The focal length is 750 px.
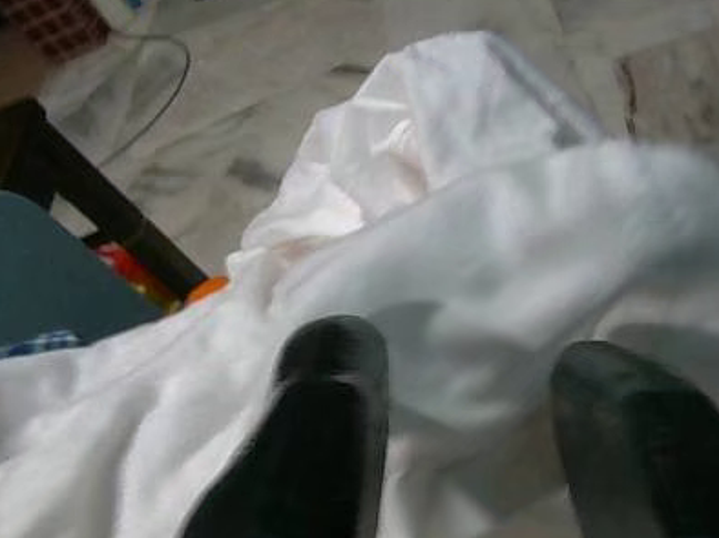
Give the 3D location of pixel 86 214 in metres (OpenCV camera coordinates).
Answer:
(-0.307, -0.060, 0.863)

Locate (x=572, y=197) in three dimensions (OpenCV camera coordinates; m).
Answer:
(0.036, -0.012, 0.122)

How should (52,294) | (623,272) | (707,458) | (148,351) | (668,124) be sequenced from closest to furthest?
(707,458)
(623,272)
(148,351)
(52,294)
(668,124)

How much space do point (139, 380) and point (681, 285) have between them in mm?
153

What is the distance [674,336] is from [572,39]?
112.0 cm

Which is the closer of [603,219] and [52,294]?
[603,219]

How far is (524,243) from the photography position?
12.2 centimetres

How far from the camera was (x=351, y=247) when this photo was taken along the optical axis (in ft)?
0.48

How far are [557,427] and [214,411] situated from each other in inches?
4.76

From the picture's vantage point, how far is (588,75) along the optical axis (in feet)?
3.51

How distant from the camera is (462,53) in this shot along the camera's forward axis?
0.22 metres

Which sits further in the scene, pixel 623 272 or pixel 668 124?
pixel 668 124

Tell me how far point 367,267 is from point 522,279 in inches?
1.16

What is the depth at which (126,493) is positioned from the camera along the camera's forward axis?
0.611 feet

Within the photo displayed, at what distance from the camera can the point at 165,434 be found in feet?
0.63

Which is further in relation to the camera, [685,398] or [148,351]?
[148,351]

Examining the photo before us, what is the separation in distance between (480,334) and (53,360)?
0.17 metres

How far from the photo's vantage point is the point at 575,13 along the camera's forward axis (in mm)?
1165

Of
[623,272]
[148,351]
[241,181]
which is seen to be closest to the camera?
[623,272]

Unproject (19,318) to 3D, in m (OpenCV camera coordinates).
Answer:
(-0.155, 0.023, 0.348)

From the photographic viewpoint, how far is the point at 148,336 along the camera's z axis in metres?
0.25

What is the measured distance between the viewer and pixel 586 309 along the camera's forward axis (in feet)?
0.37
